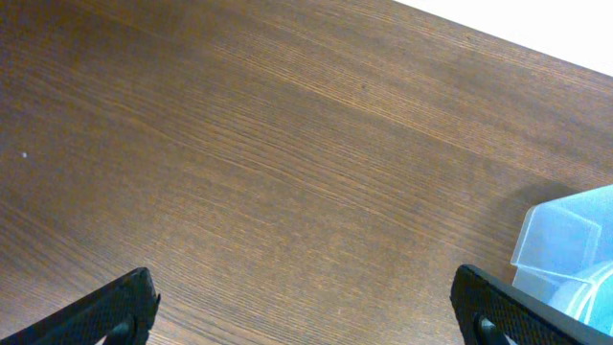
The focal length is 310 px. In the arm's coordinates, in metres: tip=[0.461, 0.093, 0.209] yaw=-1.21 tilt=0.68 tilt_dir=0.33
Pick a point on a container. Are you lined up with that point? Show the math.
Container: at (562, 254)
Spot straight below the gripper: (300, 257)
Gap right in the image ~ 0.259 m
Gap up in the image ~ 0.004 m
Image right, in the arm's axes = (cos(yaw), sin(yaw)) = (cos(-1.21), sin(-1.21)) = (0.353, -0.936)
Image up, in the arm's axes = (-sin(yaw), cos(yaw)) = (0.936, 0.353)
Move = gap right * image right + gap up * image up = 0.259 * (0.353, -0.936) + 0.004 * (0.936, 0.353) = (0.095, -0.241) m
Target = tip + move = (0.461, 0.093) + (0.095, -0.241) = (0.556, -0.148) m
Distance to move = sqrt(0.095**2 + (-0.241)**2) = 0.259 m
Lined up (within 0.02 m)? 0.259 >= 0.02, so no
